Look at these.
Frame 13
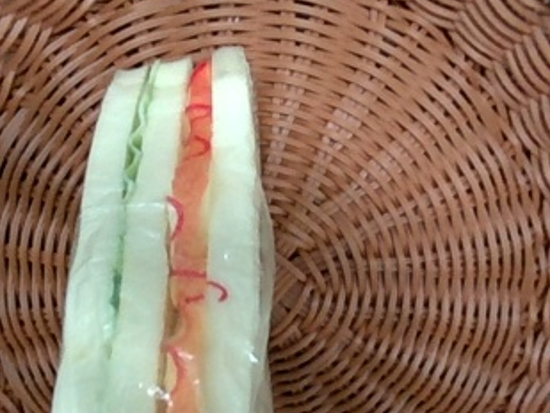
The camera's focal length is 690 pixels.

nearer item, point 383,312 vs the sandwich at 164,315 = sandwich at 164,315
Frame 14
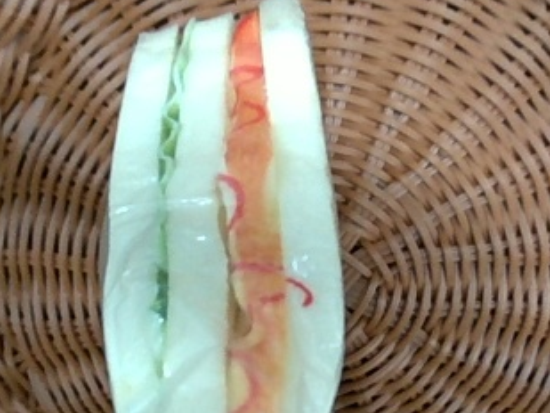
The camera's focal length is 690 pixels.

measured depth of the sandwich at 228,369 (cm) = 13.4
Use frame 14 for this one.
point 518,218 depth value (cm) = 21.8
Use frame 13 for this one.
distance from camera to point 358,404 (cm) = 26.4
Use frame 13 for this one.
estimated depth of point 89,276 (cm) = 18.2
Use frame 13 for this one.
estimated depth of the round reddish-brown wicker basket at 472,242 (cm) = 25.3
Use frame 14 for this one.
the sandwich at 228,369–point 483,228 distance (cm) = 11.7
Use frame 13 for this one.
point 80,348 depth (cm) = 17.1
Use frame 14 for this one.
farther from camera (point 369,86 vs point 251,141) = point 369,86
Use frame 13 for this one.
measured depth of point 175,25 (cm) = 24.5
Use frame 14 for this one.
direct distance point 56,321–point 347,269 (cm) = 10.1
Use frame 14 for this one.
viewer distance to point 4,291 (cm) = 23.5
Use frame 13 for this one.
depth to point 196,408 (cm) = 16.1
